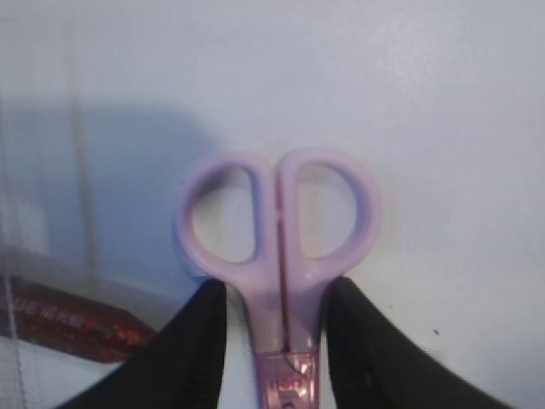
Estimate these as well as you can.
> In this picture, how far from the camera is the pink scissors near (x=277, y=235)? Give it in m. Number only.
0.110
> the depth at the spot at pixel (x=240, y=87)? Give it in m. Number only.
0.105
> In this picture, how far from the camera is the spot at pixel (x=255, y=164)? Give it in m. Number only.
0.106
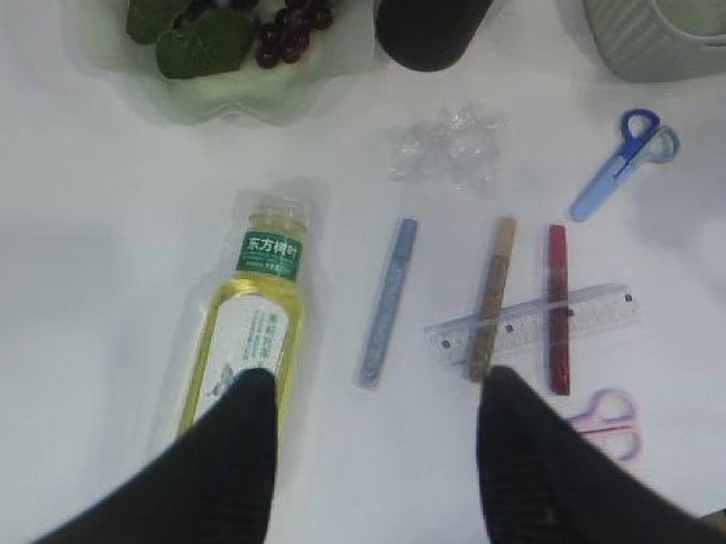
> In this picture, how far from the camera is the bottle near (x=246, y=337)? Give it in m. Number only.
0.397
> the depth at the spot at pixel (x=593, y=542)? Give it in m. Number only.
0.068
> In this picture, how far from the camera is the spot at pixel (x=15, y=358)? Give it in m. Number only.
0.434
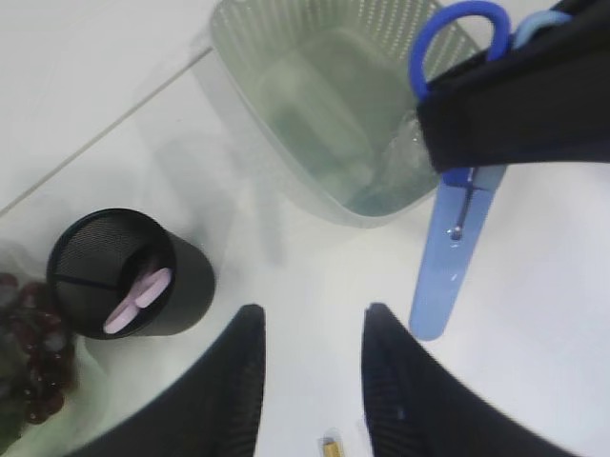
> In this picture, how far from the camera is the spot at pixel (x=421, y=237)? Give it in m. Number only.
0.393
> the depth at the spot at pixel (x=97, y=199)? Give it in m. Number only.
0.415
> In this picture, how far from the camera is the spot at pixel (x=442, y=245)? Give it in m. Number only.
0.173
